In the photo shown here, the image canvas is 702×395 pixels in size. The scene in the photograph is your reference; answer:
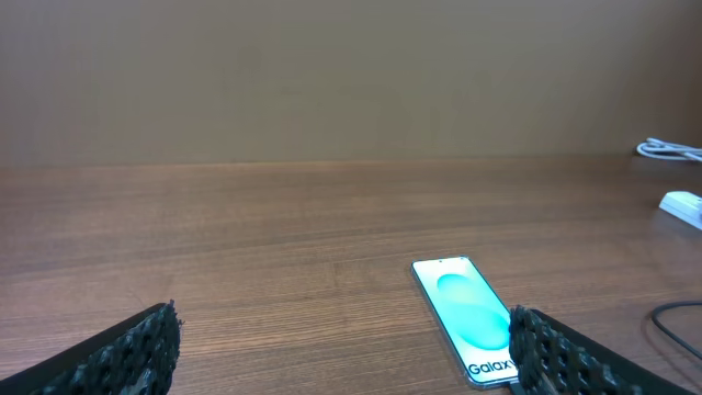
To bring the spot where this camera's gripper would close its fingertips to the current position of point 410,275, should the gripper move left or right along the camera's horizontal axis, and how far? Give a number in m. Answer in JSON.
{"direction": "right", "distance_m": 0.064}

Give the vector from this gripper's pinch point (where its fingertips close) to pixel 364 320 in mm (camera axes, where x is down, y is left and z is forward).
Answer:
(77, -13, 226)

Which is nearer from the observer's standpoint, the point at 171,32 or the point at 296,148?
the point at 171,32

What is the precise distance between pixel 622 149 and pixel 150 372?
938 millimetres

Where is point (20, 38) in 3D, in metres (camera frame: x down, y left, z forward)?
(-0.210, 0.436, 0.464)

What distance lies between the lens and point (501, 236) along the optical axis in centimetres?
45.6

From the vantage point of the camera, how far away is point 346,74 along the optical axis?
56.7 cm

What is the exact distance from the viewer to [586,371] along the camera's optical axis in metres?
0.069

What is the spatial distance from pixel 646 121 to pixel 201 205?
2.875ft

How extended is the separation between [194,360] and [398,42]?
1.670ft

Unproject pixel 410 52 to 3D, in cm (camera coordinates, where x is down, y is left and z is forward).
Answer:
(-23.6, -9.5, 57.1)

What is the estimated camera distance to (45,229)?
408mm

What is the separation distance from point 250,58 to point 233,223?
0.254 metres

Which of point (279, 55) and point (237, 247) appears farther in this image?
point (279, 55)

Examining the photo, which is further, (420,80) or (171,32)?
(420,80)

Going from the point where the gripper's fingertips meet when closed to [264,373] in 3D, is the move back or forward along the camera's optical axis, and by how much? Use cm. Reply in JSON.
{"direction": "forward", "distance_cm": 17.5}

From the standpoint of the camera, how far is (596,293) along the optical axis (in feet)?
1.219

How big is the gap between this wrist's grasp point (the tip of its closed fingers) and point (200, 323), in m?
0.260

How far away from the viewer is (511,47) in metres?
0.601

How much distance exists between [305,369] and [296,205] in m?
0.252

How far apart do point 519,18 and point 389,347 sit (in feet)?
1.845

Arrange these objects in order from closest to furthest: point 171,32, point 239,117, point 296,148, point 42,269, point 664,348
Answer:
point 664,348
point 42,269
point 171,32
point 239,117
point 296,148

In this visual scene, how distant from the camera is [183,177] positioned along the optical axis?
542 mm

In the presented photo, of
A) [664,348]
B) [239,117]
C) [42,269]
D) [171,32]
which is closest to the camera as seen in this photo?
[664,348]

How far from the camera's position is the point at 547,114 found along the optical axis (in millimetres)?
680

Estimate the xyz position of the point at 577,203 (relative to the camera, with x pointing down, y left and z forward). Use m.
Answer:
(0.008, -0.352, 0.550)

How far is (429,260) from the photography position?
1.326 feet
